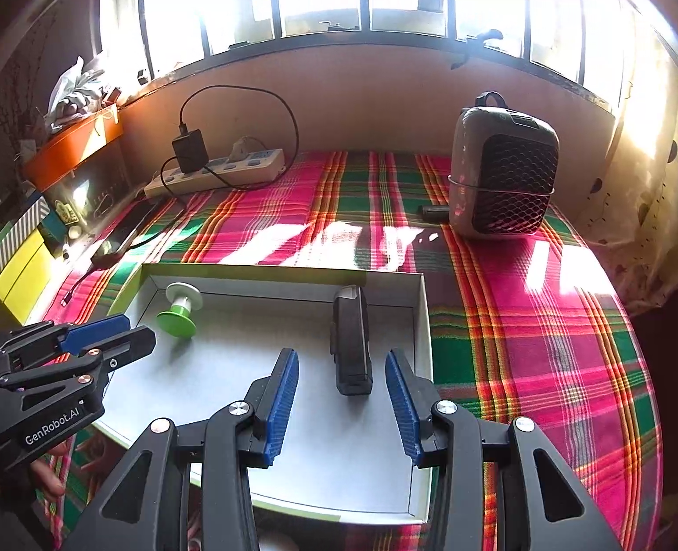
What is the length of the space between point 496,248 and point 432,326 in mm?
128

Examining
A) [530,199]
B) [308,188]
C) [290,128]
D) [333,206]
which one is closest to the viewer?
[530,199]

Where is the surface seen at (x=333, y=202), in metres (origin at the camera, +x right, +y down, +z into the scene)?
(-0.006, -0.086, 0.312)

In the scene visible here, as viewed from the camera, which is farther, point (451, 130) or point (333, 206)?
point (451, 130)

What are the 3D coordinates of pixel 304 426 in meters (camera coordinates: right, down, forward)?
(-0.020, 0.088, 0.140)

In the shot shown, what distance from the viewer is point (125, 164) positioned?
16.84 inches

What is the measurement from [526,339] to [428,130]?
0.372 m

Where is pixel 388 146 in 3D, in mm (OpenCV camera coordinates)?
(86, -225, 428)

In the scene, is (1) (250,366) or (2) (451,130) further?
(2) (451,130)

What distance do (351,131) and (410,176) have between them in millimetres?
146

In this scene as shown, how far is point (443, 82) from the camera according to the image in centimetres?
32.8

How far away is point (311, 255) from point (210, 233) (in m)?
0.131

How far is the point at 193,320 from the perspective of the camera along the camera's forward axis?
0.197 m

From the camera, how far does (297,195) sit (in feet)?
1.076

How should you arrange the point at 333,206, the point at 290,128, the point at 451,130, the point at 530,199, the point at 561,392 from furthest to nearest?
the point at 290,128
the point at 451,130
the point at 333,206
the point at 530,199
the point at 561,392

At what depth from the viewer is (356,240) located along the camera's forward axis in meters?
0.255

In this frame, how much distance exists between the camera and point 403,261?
23.4cm

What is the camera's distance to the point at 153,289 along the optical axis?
21.5cm

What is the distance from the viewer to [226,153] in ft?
1.486

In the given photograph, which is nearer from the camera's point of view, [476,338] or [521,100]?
[476,338]

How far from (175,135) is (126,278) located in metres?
0.347

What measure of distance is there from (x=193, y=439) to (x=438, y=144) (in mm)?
495

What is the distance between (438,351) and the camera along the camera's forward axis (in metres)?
0.170
